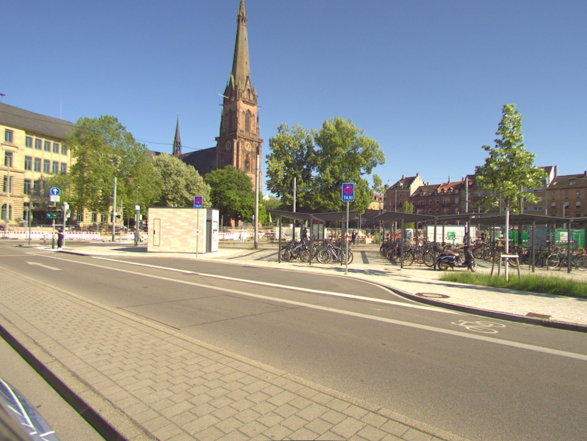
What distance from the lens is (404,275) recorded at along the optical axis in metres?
13.5

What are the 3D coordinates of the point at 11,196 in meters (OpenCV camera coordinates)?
(-51.12, -4.27, 68.44)

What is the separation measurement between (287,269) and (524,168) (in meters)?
8.78

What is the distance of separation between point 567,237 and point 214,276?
4865cm

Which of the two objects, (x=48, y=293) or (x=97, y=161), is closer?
(x=48, y=293)

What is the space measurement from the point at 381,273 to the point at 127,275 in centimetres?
906

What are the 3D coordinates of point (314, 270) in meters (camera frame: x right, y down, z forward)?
(0.84, 1.91, 14.44)

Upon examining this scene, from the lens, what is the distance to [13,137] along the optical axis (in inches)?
2708

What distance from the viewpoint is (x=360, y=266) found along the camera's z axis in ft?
55.9

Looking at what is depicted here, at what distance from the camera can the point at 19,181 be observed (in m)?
69.7

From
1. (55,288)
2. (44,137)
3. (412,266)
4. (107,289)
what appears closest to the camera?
(55,288)

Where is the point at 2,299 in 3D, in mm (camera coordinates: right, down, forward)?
(-5409, 1424, 7049)

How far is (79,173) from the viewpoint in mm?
64174

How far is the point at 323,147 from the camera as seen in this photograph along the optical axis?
63.9 m

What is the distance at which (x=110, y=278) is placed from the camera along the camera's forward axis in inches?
444

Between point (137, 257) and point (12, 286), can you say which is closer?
point (12, 286)

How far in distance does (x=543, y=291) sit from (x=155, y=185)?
221 feet

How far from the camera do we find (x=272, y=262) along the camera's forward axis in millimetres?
18385

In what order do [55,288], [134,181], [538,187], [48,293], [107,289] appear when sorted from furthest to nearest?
[134,181] > [538,187] > [107,289] > [55,288] > [48,293]

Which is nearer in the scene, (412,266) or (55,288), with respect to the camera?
(55,288)

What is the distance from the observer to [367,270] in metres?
15.3

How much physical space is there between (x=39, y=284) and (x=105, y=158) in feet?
201

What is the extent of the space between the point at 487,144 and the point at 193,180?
68927 millimetres
